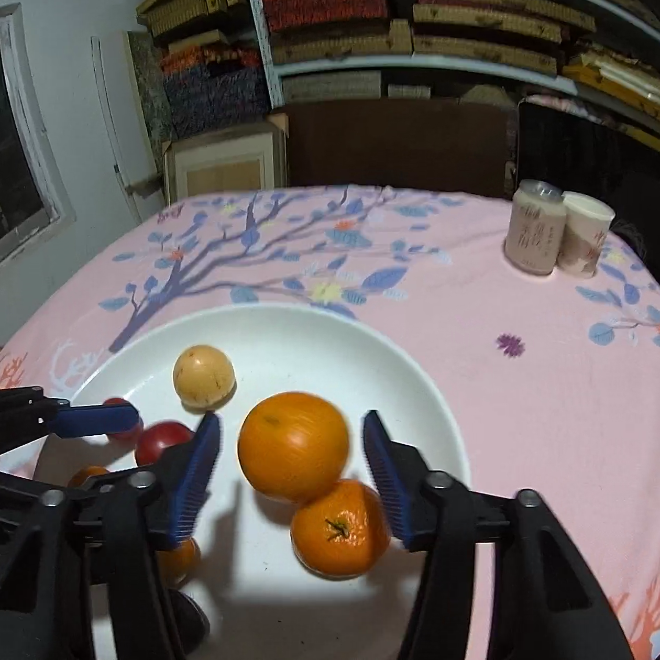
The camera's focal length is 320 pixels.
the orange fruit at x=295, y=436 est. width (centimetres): 5
